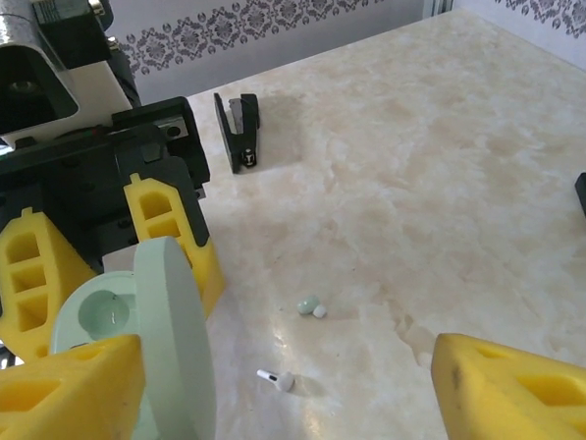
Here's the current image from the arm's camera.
distance gripper fingertips→the white stemmed earbud at <279, 379>? Looks like 0.25 m.
distance gripper fingertips→the mint earbud at <311, 307>? Looks like 0.27 m.
